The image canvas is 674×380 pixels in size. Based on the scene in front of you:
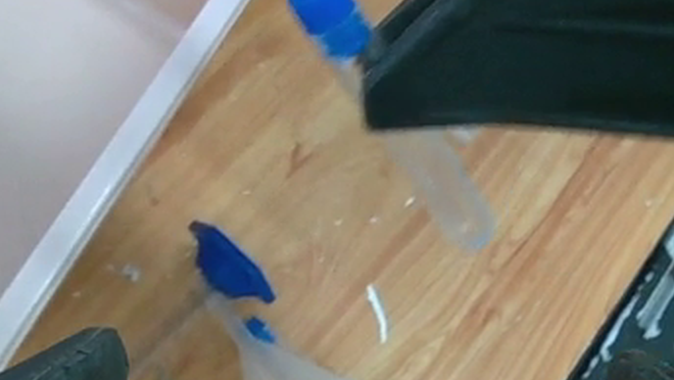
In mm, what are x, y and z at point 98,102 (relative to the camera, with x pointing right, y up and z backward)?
(-131, 47, -474)

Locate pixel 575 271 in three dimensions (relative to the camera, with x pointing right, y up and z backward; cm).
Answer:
(14.6, -5.0, -51.2)

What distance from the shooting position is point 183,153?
18.88 inches

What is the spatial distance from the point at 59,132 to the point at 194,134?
0.072 metres

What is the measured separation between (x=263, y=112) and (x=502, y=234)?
0.525ft

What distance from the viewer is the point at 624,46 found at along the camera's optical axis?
18.0 centimetres

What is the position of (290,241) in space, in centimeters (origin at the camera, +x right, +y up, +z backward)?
(-2.5, -3.0, -47.6)

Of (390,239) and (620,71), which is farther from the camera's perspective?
(390,239)

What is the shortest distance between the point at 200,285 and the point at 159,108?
0.150 meters

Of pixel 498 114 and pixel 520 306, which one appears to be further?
pixel 520 306

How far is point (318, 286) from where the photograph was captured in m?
0.469

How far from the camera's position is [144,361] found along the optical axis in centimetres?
43.2

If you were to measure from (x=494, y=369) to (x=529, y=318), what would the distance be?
4.0 centimetres

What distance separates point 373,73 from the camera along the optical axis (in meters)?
0.185

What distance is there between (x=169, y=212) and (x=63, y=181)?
0.187 ft

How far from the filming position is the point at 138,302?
17.43 inches

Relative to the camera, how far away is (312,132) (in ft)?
1.654

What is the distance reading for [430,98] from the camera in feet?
0.613

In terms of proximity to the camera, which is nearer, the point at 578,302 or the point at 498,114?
the point at 498,114

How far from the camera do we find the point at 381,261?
1.588ft

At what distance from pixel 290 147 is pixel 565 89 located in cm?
32.1
